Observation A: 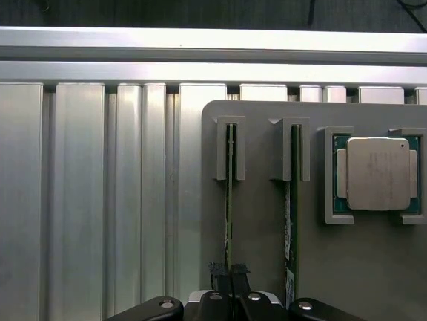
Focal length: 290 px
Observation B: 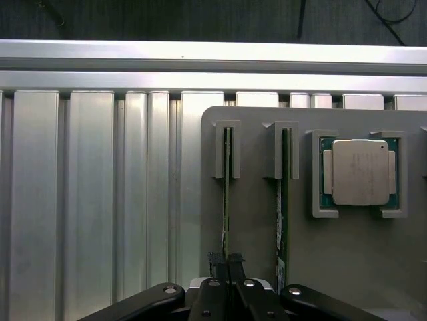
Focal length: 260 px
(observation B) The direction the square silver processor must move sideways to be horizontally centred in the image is left.
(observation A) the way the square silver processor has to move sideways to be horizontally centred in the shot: left.
